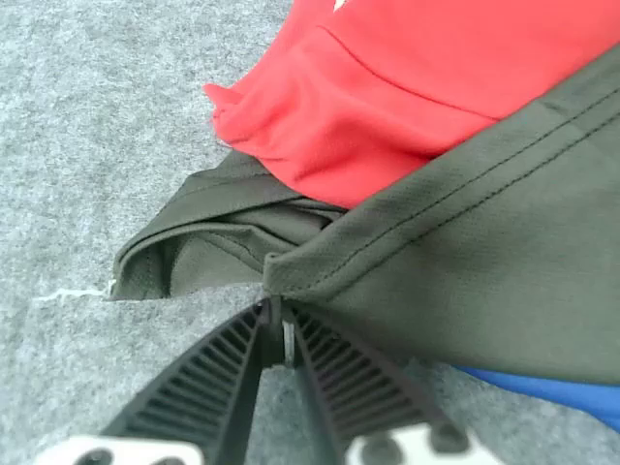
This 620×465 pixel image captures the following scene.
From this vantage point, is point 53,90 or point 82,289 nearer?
point 82,289

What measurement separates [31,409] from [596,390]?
17.9 centimetres

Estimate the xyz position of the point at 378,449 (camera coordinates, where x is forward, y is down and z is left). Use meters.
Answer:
(0.073, 0.036, -0.012)

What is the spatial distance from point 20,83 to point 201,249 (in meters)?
0.130

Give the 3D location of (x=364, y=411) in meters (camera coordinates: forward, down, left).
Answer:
(0.085, 0.034, -0.011)

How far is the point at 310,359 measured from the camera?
101mm

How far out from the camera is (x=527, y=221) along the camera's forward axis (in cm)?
12.2

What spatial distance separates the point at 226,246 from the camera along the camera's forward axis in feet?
0.487

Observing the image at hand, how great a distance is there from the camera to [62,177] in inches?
7.15

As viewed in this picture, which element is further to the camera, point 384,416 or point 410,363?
point 410,363

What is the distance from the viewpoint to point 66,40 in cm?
21.2

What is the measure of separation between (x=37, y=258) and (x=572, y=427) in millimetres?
205

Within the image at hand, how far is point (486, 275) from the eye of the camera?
128 millimetres

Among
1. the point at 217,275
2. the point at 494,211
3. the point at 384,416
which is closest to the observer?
the point at 384,416

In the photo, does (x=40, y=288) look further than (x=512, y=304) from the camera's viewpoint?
Yes

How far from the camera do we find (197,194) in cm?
14.8

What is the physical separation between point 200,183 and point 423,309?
0.280 ft

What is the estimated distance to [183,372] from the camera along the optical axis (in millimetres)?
98

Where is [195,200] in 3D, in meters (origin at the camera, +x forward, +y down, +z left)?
(0.146, -0.011, 0.038)

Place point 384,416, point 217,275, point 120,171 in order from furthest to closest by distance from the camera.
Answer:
point 120,171 > point 217,275 > point 384,416

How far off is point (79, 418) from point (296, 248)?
0.310 feet

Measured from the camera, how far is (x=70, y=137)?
0.623ft
